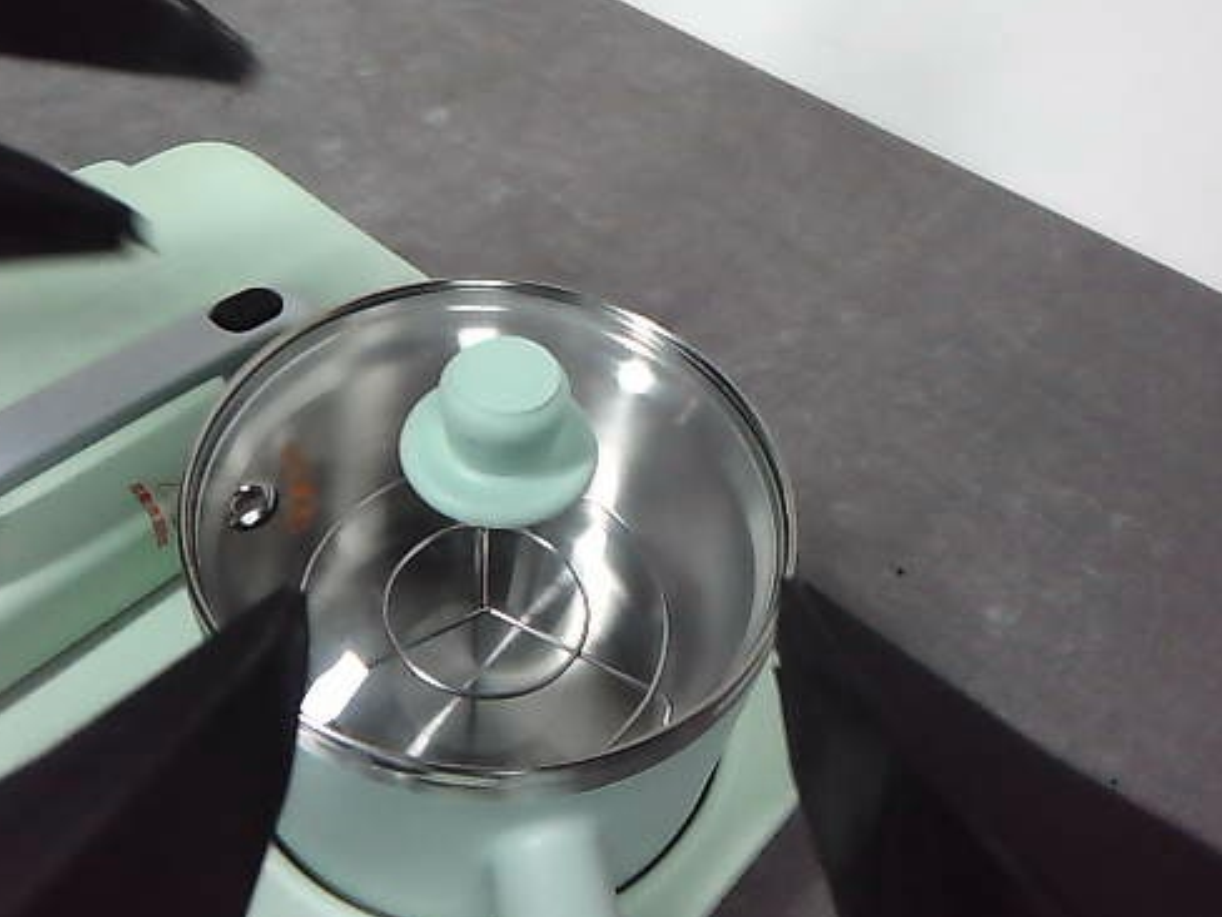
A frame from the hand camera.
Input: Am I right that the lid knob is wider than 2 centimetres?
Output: yep
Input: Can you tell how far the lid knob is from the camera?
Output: about 26.0 centimetres
